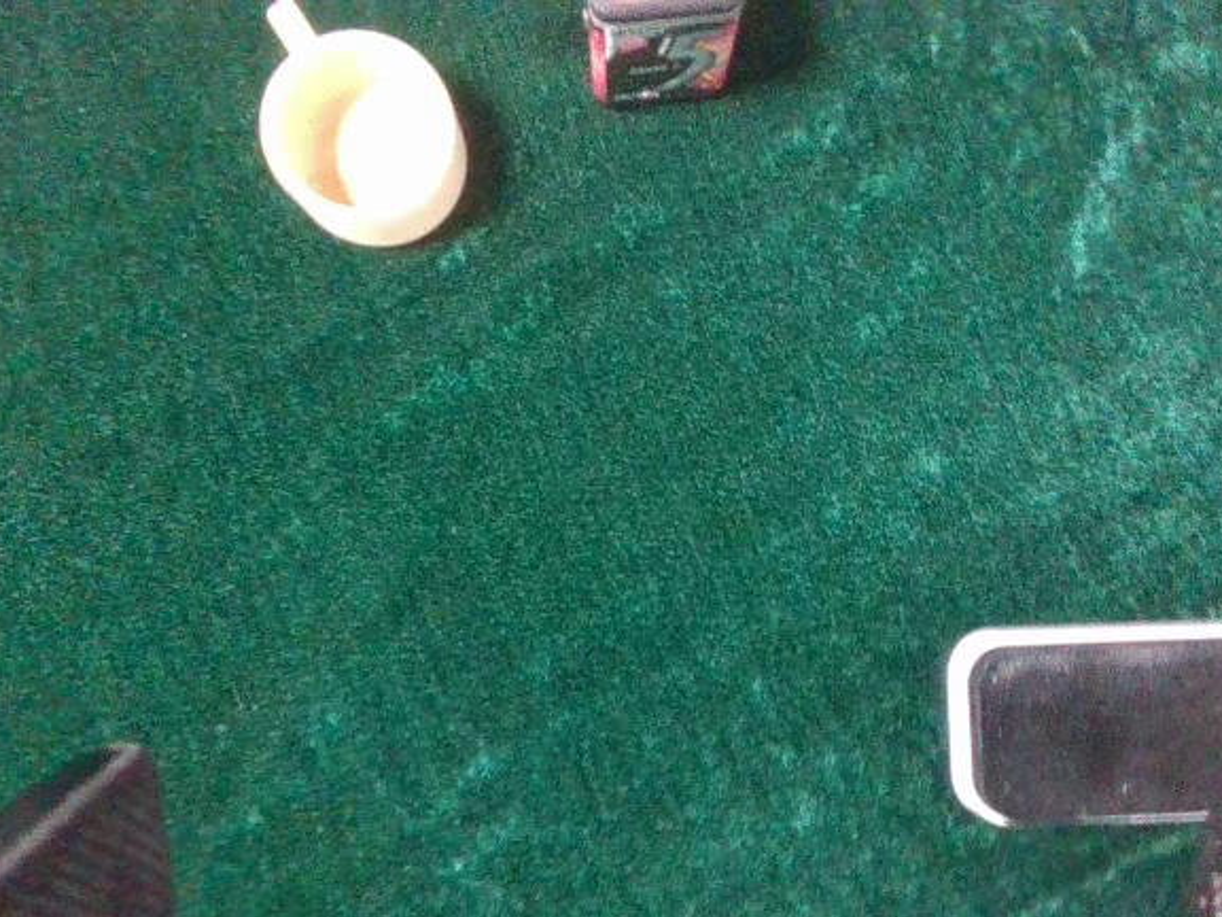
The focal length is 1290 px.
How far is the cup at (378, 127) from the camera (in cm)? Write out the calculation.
Physical size ≈ 5.9 cm
Edges: (259, 117), (462, 134)
Apparent size = √((462 - 259)² + (134 - 117)²) = 204 px
Depth = focal length · physical size / apparent size = 1290 · 5.9 / 204 = 37.3 cm
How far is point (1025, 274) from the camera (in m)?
0.42
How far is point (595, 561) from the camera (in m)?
0.42
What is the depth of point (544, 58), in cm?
42.2
